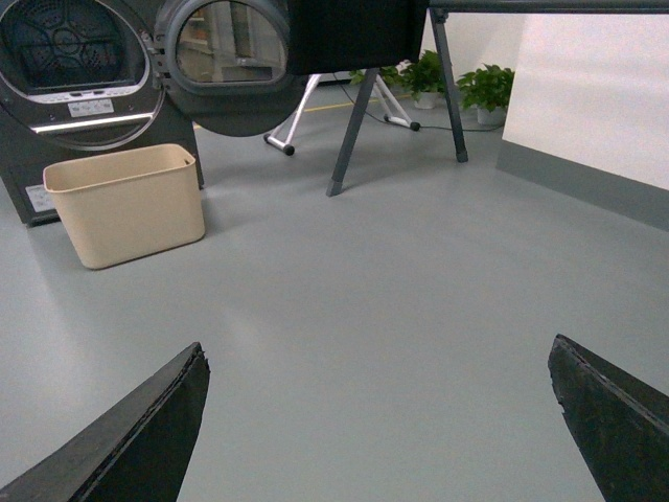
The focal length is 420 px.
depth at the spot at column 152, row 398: 3.1 inches
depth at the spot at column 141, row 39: 48.7 inches
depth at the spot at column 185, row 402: 3.4 inches
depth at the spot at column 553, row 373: 3.9 inches
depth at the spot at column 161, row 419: 3.1 inches
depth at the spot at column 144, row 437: 2.9 inches
